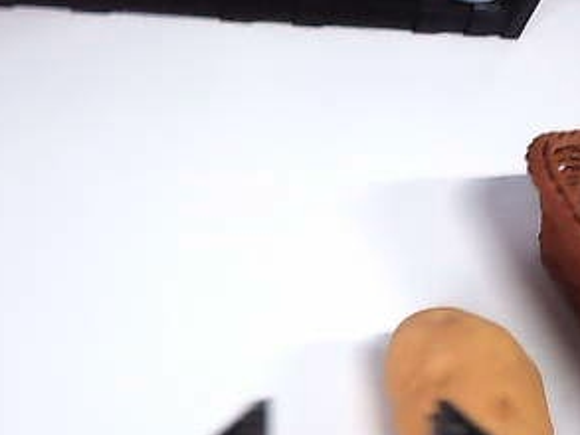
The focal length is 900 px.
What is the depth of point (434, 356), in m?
0.367
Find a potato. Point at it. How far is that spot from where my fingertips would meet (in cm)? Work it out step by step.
Where the fingertips would meet: pixel (351, 431), depth ≈ 13.3 cm
Potato: pixel (452, 356), depth ≈ 36.6 cm
Ahead = object depth - fingertip depth = 36.6 - 13.3 = 23.3 cm
Right of the fingertips ≈ 4.1 cm
Down from the fingertips ≈ 1.7 cm
Total distance = √(ahead² + right² + down²) = √(23.3² + 4.1² + 1.7²) = 23.7 cm
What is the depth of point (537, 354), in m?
0.462
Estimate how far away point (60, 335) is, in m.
0.381
